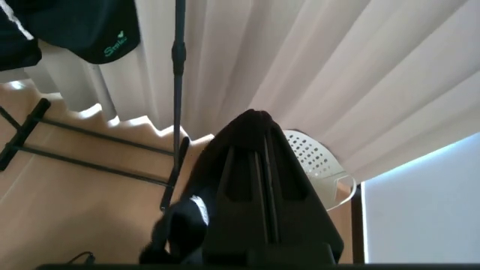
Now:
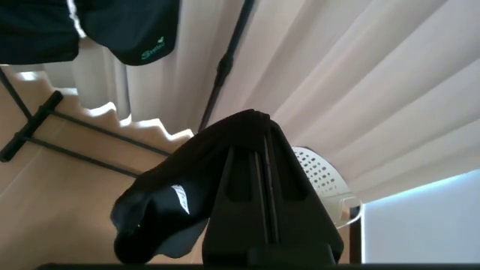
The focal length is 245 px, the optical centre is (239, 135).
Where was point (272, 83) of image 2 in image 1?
[246, 66]
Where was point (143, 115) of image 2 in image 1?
[129, 113]
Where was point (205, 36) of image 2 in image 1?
[169, 25]
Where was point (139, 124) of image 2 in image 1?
[127, 123]
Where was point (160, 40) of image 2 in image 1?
[121, 35]
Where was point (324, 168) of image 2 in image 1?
[316, 149]
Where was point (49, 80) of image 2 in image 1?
[36, 87]
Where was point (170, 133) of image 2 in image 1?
[159, 129]
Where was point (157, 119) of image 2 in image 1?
[145, 116]
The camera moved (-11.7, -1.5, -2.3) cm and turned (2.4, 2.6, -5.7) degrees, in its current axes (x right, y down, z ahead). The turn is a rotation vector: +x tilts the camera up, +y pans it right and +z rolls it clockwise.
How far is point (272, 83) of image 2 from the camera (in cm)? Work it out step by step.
Match in image 1: (246, 66)
Lens distortion: small
With the camera's turn undone = (246, 66) rotated by (-2.4, -2.6, 5.7) degrees = (241, 77)
Shift in x = 241 - 272 = -31 px
Pixels from centre = 241 - 239 = 2 px
Depth = (focal length * move right - pixels from centre * move ahead) / shift = (245 * (-11.7) - 2 * (-2.3)) / (-31) = (-2866.5 - (-4.6)) / (-31) = -2861.9 / (-31) = 92.3 cm
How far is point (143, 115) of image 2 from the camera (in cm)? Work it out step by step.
Match in image 1: (129, 113)
Lens distortion: small
With the camera's turn undone = (129, 113) rotated by (-2.4, -2.6, 5.7) degrees = (118, 111)
Shift in x = 118 - 143 = -25 px
Pixels from centre = 118 - 239 = -121 px
Depth = (focal length * move right - pixels from centre * move ahead) / shift = (245 * (-11.7) - (-121) * (-2.3)) / (-25) = (-2866.5 - 278.3) / (-25) = -3144.8 / (-25) = 125.8 cm
